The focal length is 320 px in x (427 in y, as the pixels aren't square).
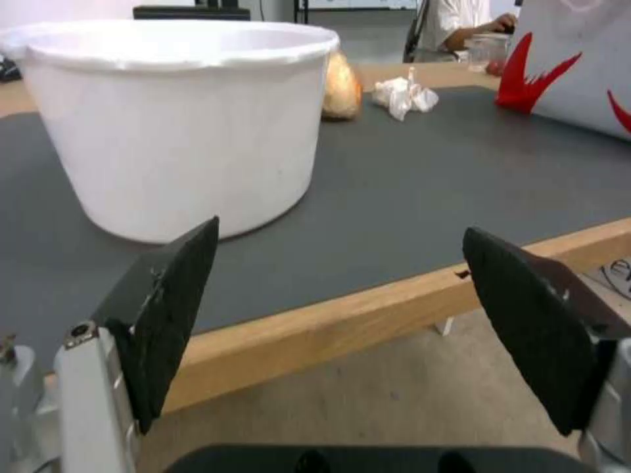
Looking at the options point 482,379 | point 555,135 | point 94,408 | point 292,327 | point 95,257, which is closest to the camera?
point 94,408

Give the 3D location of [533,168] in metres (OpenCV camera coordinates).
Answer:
(0.231, -0.053, 0.333)

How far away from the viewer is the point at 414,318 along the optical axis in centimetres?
19.3

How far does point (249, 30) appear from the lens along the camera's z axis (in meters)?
0.295

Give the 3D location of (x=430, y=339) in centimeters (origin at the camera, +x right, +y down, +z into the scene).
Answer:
(45.3, 30.4, 123.9)

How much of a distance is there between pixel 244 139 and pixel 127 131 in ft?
0.200

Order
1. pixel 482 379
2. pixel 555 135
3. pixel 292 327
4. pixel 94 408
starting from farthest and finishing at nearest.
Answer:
pixel 482 379
pixel 555 135
pixel 292 327
pixel 94 408

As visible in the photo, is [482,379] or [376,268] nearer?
[376,268]

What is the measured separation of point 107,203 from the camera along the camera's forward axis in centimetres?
19.8

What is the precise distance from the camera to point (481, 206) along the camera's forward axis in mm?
267

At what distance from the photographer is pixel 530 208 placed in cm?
26.7

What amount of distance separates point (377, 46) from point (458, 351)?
7.453 feet

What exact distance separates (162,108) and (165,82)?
0.011 meters

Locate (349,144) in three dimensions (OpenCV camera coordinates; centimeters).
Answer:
(4.1, -8.0, 36.9)

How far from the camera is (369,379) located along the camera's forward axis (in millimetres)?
1103

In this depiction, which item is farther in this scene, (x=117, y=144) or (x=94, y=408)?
(x=117, y=144)

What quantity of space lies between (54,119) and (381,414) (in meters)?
1.020

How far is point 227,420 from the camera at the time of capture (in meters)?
0.986

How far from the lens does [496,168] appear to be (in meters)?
0.331

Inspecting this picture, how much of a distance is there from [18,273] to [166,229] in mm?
88

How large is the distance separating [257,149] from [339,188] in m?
0.107

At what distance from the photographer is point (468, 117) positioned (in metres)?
0.470

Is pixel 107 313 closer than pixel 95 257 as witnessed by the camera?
Yes
